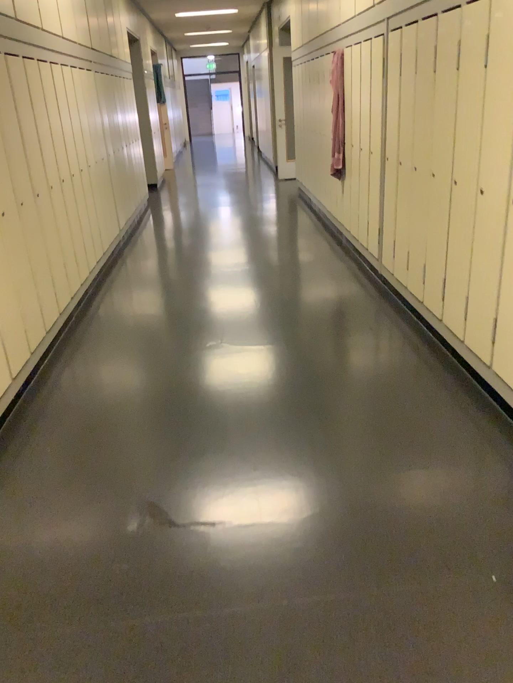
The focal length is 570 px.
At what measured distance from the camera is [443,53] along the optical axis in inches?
113

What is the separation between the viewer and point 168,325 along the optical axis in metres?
3.94

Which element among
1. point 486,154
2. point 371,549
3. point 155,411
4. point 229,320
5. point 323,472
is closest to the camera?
point 371,549

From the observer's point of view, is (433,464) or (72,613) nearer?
(72,613)

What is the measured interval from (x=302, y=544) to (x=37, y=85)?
10.8 feet

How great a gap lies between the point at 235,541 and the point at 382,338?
1.85 m

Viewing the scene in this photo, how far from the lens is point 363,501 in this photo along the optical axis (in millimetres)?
2156

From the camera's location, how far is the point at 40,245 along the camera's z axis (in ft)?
11.3

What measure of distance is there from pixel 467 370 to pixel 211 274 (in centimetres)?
255

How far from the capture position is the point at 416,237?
11.6 ft

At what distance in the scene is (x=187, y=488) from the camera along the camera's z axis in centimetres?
230

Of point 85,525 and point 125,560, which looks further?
point 85,525

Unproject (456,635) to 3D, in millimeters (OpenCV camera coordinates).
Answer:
(570, 852, 1608)

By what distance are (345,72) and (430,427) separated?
11.8ft

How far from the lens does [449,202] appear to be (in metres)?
2.95

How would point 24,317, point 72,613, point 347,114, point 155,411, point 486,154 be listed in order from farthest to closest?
point 347,114 > point 24,317 > point 155,411 > point 486,154 > point 72,613

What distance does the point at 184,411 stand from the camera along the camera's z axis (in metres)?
2.87

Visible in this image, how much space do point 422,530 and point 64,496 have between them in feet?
4.59

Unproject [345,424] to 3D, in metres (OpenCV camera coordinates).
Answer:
(0.42, 0.42, 2.66)

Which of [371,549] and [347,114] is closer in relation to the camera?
[371,549]

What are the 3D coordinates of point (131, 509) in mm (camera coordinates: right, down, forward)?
(-483, 682, 2207)

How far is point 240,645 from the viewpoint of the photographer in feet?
5.36

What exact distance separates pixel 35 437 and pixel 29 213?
4.44 feet
